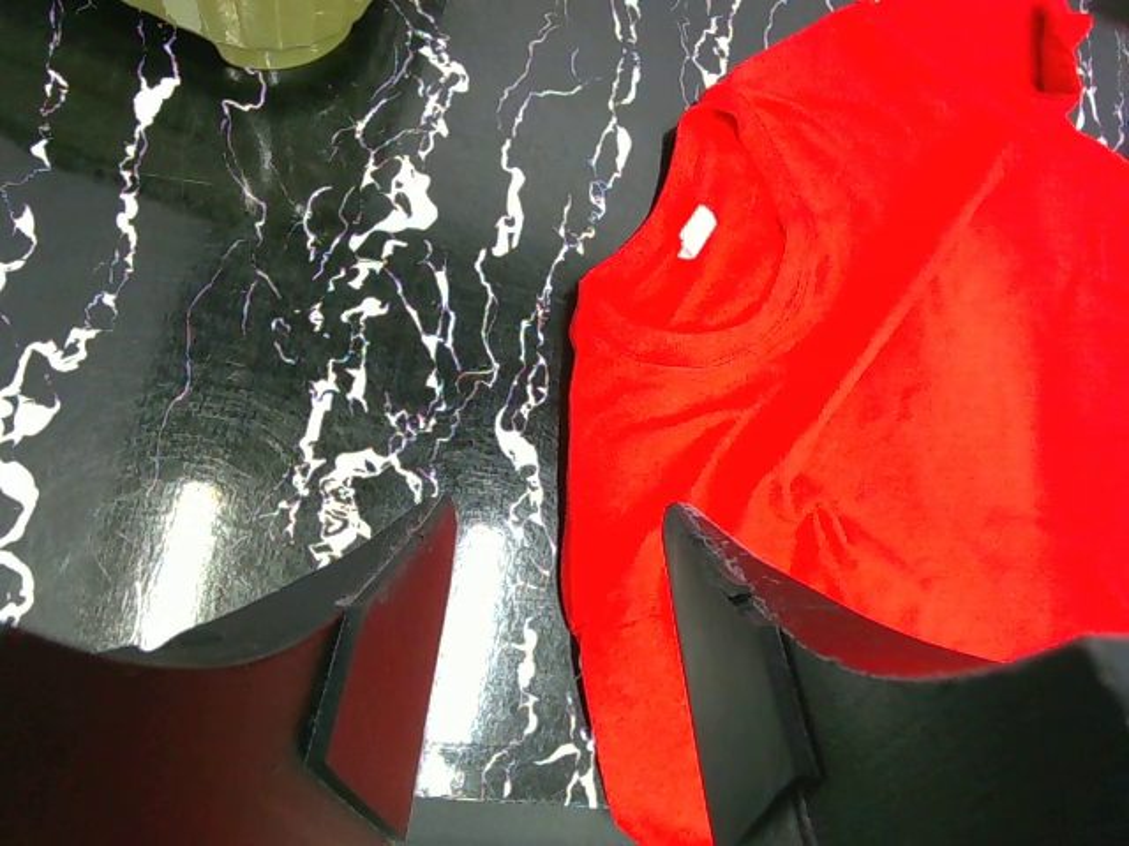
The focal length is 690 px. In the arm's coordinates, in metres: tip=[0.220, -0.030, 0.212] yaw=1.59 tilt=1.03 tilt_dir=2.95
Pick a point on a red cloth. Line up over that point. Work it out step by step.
Red cloth: pixel (879, 374)
Where the gripper would land: (425, 517)
Offset right in the image ≈ 0.285 m
Offset up in the image ≈ 0.094 m
Image right, in the arm's axes = (cos(yaw), sin(yaw)) = (cos(1.59), sin(1.59)) = (-0.019, 1.000)
Image up, in the arm's axes = (-sin(yaw), cos(yaw)) = (-1.000, -0.019)
Move = offset right × image right + offset up × image up = 0.285 × (-0.019, 1.000) + 0.094 × (-1.000, -0.019) = (-0.099, 0.283) m
New position = tip + move = (0.220, -0.030) + (-0.099, 0.283) = (0.121, 0.253) m
Length of the move = √((-0.099)² + 0.283²) = 0.300 m
Lined up already (within 0.02 m)? 0.300 ≥ 0.02, so no
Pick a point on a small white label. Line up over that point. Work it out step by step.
Small white label: pixel (699, 228)
Where the gripper would land: (425, 517)
Offset right in the image ≈ 0.151 m
Offset up in the image ≈ 0.169 m
Image right, in the arm's axes = (cos(yaw), sin(yaw)) = (cos(1.59), sin(1.59)) = (-0.019, 1.000)
Image up, in the arm's axes = (-sin(yaw), cos(yaw)) = (-1.000, -0.019)
Move = offset right × image right + offset up × image up = 0.151 × (-0.019, 1.000) + 0.169 × (-1.000, -0.019) = (-0.172, 0.148) m
New position = tip + move = (0.220, -0.030) + (-0.172, 0.148) = (0.048, 0.118) m
Length of the move = √((-0.172)² + 0.148²) = 0.227 m
Lined up already (within 0.02 m)? 0.227 ≥ 0.02, so no
